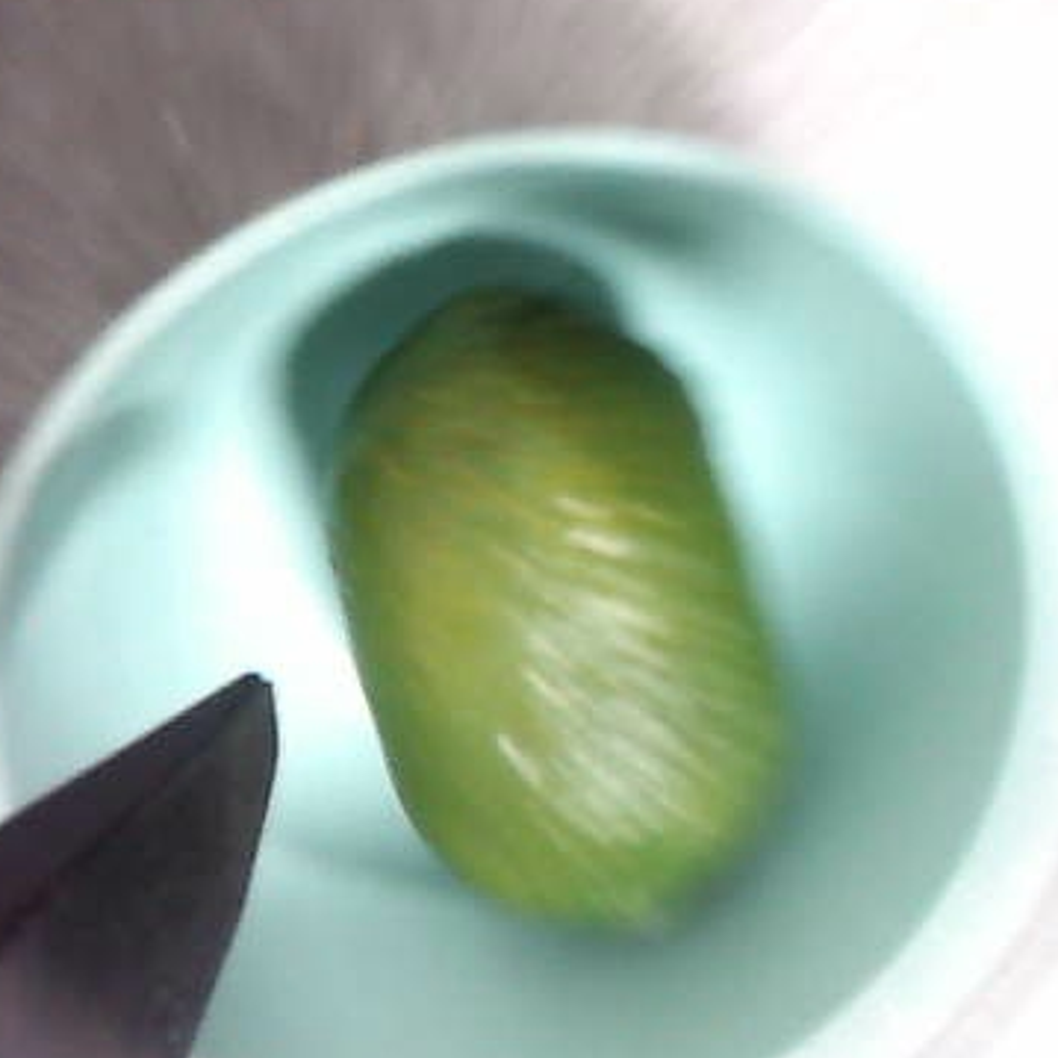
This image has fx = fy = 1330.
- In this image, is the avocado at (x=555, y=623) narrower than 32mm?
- No.
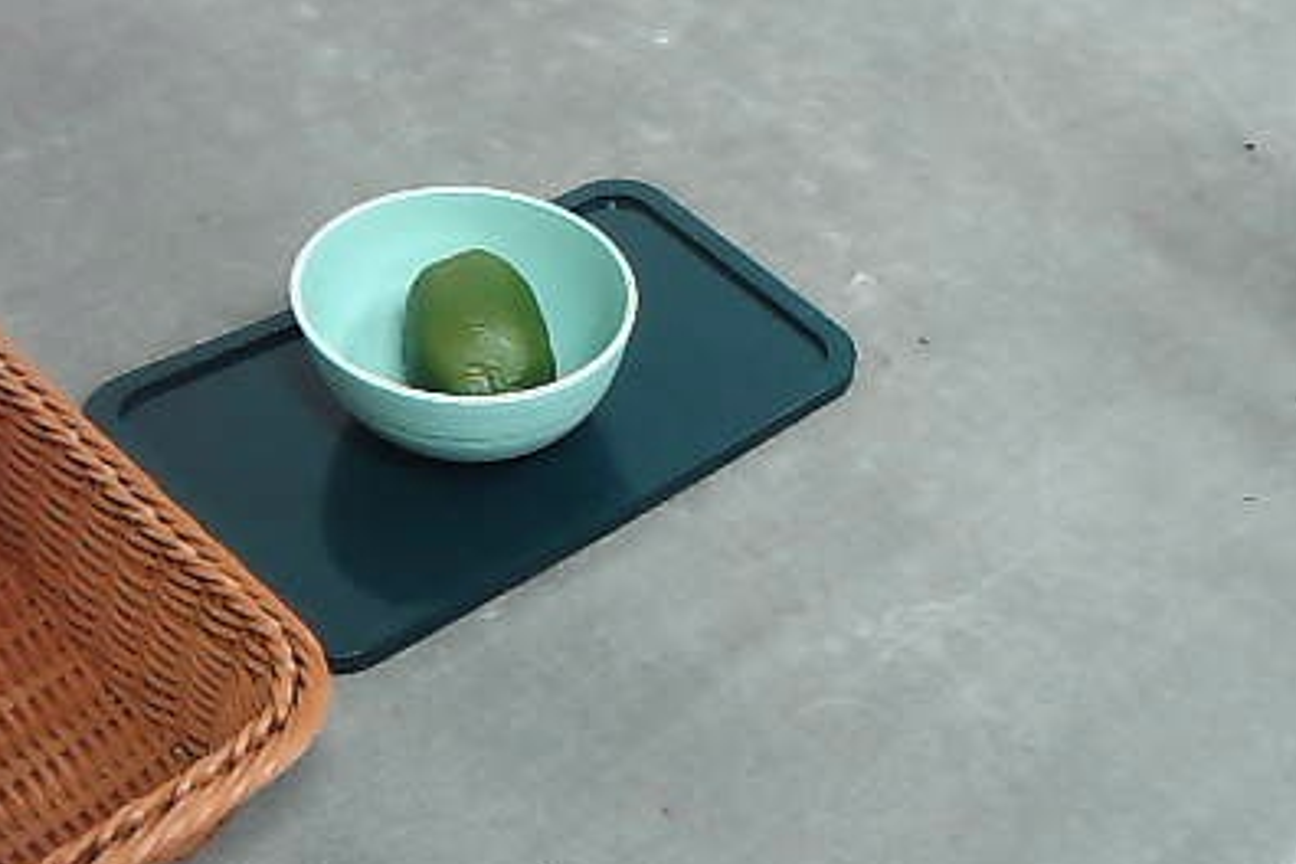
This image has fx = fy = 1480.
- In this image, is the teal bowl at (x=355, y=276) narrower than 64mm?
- No.
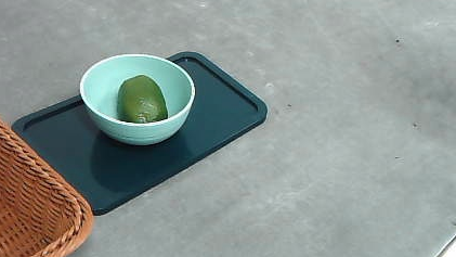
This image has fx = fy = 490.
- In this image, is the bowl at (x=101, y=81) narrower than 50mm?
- No.
